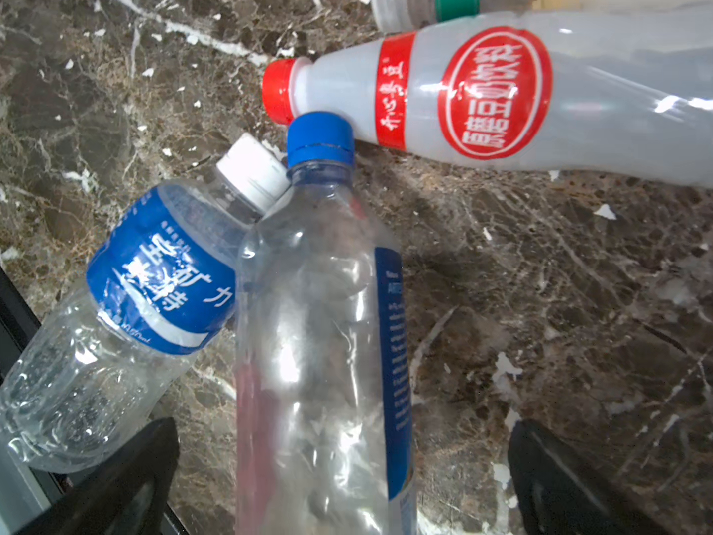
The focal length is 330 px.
For the blue-labelled bottle at pixel 146,300 to be deleted by the crop, which half of the frame should be trimmed off, left or right?
a) right
b) left
Answer: b) left
If the blue-labelled bottle at pixel 146,300 were pushed a little toward the right edge of the frame, would it get farther from the centre?
a) yes
b) no
Answer: b) no
